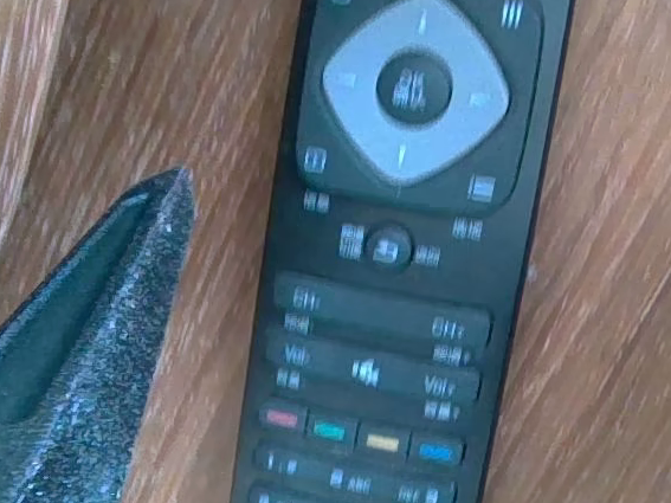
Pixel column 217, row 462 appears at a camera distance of 17.6 cm.
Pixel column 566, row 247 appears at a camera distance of 15.1 cm.
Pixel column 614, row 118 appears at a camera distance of 14.6 cm.
